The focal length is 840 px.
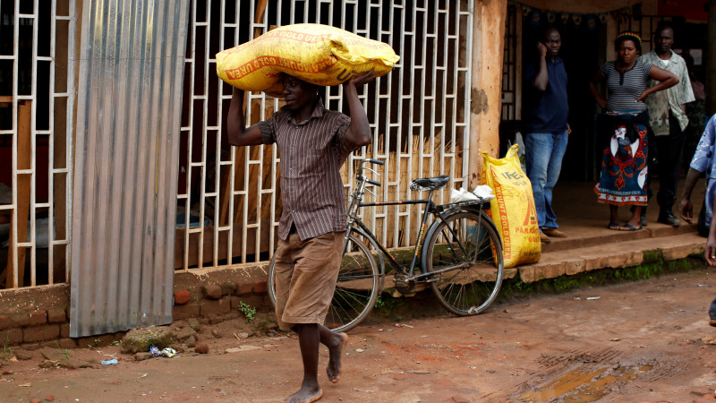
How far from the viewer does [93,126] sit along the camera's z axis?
5.25 m

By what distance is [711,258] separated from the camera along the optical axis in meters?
4.98

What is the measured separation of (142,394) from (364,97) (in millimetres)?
2936

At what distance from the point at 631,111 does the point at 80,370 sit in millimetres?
5768

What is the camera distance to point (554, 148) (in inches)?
317

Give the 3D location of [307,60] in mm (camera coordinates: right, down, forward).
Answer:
(-258, -718, 4285)

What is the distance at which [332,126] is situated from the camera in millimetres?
4438

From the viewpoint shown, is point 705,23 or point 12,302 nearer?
point 12,302

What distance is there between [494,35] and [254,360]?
3.58 m

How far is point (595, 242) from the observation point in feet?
27.2

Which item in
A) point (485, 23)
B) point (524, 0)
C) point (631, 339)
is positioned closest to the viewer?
point (631, 339)

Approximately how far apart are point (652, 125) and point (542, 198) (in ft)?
5.75

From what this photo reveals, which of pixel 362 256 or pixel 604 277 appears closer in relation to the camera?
pixel 362 256

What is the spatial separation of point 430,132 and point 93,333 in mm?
3184

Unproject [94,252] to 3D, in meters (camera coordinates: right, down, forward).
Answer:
(-1.67, 0.33, 5.32)

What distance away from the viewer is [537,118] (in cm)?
791

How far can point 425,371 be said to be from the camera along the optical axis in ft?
17.1

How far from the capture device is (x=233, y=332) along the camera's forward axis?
5.87 m

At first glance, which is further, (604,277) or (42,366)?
(604,277)

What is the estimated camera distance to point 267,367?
516 centimetres

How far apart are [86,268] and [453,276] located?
9.32ft

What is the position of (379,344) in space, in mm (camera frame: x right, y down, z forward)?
(152, 987, 5816)

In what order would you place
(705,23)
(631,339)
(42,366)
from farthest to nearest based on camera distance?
(705,23) > (631,339) > (42,366)
